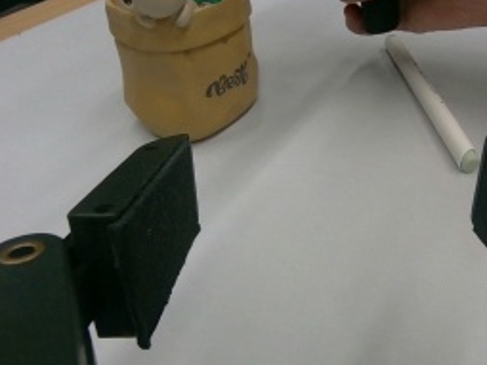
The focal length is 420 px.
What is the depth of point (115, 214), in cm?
7.2
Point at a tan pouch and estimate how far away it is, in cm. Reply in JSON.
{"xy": [190, 69], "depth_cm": 22.3}
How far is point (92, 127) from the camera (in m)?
0.27
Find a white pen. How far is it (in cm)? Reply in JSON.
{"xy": [451, 134], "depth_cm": 24.2}
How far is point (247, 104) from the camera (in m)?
0.27
